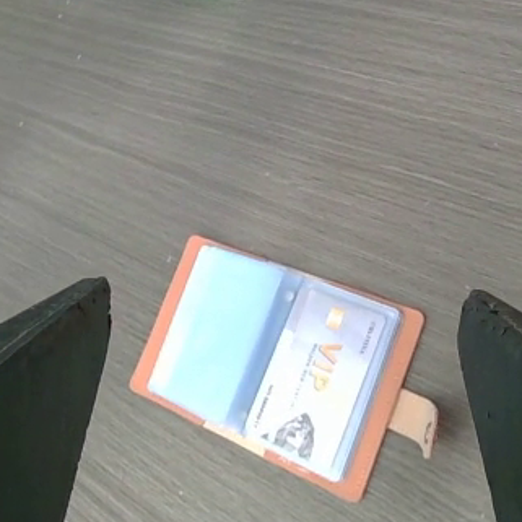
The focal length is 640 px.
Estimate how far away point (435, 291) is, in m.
0.342
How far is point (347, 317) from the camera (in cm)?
34.9
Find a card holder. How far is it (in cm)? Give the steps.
Location: (269, 355)
Endpoints: (264, 457), (334, 285)
Size in the image = √((334 − 264)² + (457 − 285)²) = 186 px
Real size ≈ 10.2 cm
Distance from the camera = focal length × real size ÷ size in the image = 640 × 10.2 ÷ 186 = 35.1 cm
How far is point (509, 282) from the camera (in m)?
0.328
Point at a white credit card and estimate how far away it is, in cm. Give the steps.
Location: (313, 384)
Endpoints: (289, 457), (348, 301)
Size in the image = √((348 − 289)² + (457 − 301)²) = 167 px
Real size ≈ 8.9 cm
Distance from the camera = focal length × real size ÷ size in the image = 640 × 8.9 ÷ 167 = 34.1 cm
